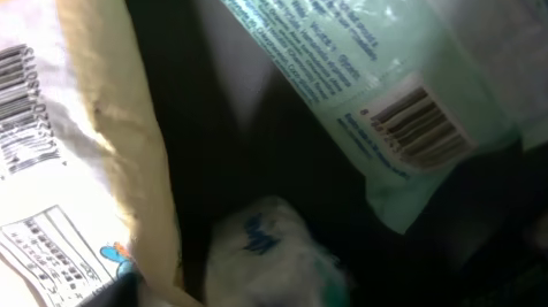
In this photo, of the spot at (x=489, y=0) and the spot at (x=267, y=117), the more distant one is the spot at (x=267, y=117).
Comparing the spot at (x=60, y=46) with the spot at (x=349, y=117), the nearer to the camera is the spot at (x=60, y=46).
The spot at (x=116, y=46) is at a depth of 3 inches.
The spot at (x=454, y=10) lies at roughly 3 inches from the camera.
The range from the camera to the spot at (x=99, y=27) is 3 inches.
